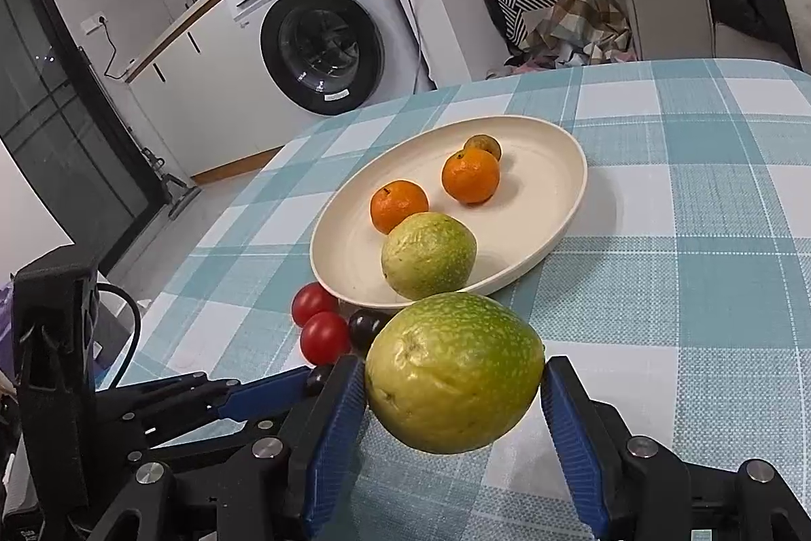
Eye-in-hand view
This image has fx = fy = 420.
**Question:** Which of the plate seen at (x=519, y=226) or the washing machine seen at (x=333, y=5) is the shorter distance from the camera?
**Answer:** The closer one is the plate.

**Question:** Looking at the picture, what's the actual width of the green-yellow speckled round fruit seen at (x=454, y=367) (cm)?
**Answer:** 4.3 cm

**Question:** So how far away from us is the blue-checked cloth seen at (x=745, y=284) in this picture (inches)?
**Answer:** I'd estimate 6.7 in.

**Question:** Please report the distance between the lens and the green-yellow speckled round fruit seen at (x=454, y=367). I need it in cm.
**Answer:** 9.8 cm, roughly.

